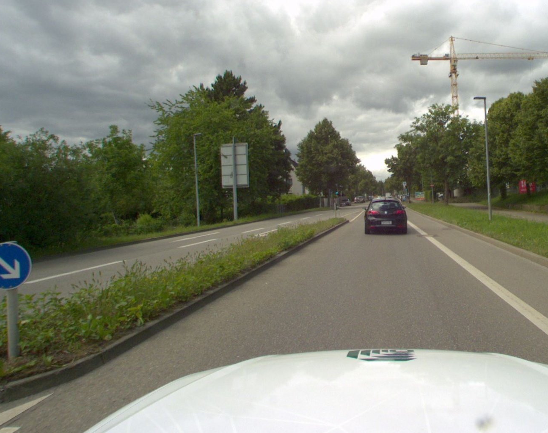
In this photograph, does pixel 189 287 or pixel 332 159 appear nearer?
pixel 189 287

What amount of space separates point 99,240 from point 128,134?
4133 centimetres

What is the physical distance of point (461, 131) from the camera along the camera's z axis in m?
38.6

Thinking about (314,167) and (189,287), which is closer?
(189,287)

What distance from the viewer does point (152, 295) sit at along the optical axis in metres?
6.03

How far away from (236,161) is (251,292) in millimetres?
27771

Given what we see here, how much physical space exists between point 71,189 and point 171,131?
25826 millimetres

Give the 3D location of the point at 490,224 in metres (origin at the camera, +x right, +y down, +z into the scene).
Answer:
(8.73, 0.35, 15.13)

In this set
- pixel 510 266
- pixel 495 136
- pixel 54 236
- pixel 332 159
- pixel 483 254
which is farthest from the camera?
pixel 332 159

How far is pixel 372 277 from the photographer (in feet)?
25.1

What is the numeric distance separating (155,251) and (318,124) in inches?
1897

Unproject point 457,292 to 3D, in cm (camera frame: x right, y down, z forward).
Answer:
(291, 121, 611)

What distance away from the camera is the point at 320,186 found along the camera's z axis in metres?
58.5

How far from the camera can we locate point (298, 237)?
11.9 metres

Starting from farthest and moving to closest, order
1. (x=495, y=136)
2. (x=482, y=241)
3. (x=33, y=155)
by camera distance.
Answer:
(x=495, y=136)
(x=33, y=155)
(x=482, y=241)

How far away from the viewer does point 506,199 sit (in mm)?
41298

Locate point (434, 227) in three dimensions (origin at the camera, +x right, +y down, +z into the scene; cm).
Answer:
(755, 56, 1818)

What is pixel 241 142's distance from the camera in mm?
36751

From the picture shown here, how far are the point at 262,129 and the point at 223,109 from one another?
13.5ft

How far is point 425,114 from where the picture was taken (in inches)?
1627

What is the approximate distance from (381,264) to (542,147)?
22.4 m

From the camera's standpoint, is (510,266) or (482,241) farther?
(482,241)

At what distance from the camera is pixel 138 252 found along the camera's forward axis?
52.3ft
